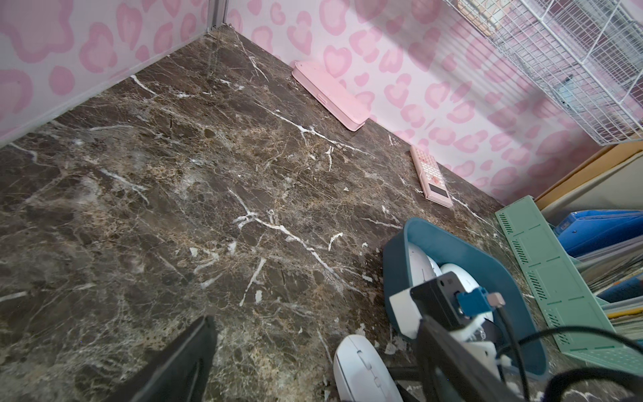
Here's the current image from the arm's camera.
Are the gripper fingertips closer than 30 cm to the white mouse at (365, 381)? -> Yes.
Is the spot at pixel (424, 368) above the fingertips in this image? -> No.
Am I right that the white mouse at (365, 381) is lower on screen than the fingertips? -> Yes.
